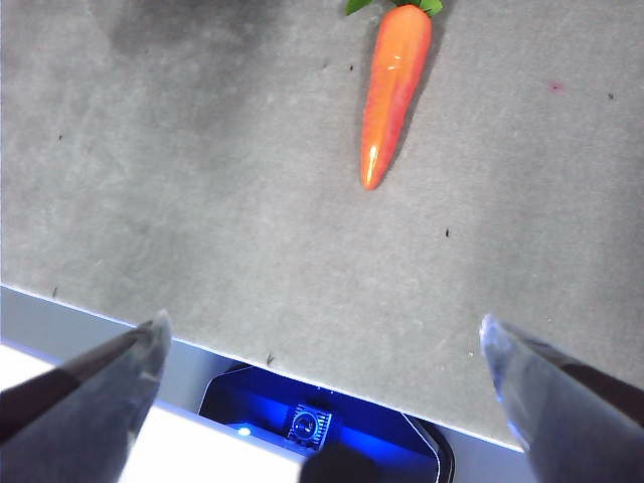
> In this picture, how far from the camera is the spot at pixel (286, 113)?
About 0.389 meters.
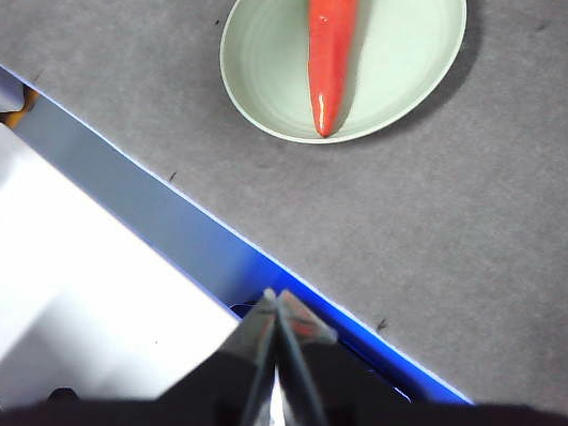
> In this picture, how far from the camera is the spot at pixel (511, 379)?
About 0.296 meters.
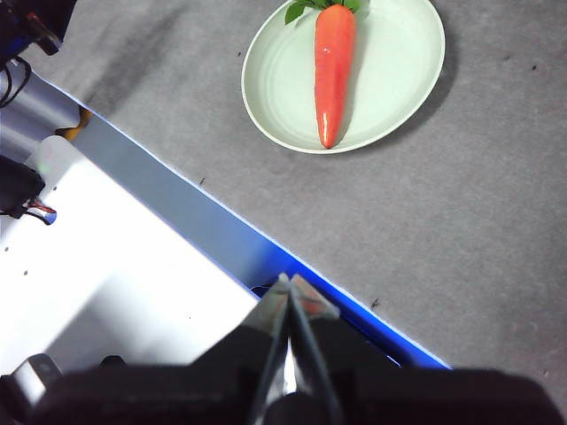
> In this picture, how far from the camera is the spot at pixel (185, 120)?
About 0.453 meters.
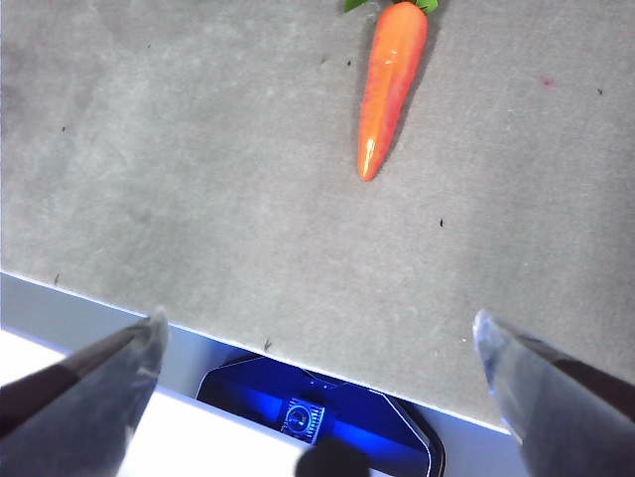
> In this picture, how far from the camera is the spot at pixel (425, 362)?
About 0.312 meters.
